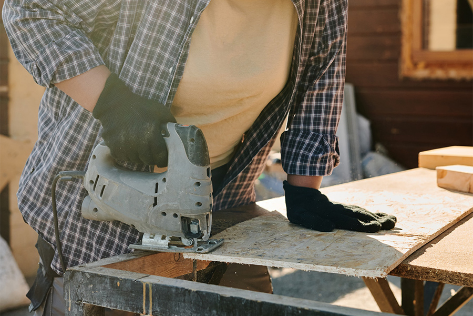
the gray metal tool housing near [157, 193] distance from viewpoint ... 107.1 cm.
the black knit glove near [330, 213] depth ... 122.6 cm.
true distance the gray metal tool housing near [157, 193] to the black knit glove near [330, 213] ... 32.9 cm.
